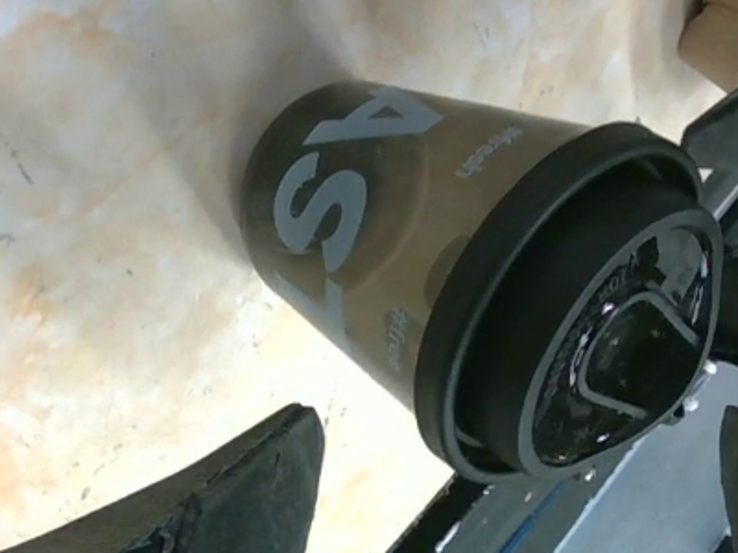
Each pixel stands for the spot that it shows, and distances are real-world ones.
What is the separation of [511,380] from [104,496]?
13.6 cm

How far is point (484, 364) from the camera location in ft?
0.525

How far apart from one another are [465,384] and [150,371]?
4.03 inches

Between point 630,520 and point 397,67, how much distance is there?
17.15 inches

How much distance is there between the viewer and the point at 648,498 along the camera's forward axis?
56.6cm

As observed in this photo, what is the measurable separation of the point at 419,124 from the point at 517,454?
0.081 metres

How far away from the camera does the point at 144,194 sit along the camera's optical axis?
0.683 ft

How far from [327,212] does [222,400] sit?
0.083 m

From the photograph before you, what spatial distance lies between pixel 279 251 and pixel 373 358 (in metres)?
0.045

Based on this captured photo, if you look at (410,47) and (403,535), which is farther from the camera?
(403,535)

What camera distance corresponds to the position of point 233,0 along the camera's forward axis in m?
0.203

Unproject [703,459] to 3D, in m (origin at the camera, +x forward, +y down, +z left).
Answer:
(0.637, 0.157, -0.285)

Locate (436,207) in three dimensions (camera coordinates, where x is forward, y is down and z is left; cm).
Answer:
(17.1, -1.5, -1.5)

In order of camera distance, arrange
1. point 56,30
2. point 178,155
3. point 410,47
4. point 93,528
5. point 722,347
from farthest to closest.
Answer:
point 722,347
point 410,47
point 178,155
point 56,30
point 93,528

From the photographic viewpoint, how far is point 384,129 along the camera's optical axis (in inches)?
7.76

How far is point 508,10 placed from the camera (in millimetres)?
268

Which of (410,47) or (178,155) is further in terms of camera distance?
(410,47)

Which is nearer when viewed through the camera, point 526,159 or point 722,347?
point 526,159

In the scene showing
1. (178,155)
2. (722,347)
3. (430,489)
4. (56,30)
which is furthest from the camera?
(722,347)

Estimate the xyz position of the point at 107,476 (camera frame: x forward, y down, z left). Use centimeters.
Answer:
(23.4, 5.6, 7.1)

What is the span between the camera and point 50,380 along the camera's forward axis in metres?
0.211

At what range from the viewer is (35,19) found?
0.177 metres

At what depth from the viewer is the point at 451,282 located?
0.519 feet
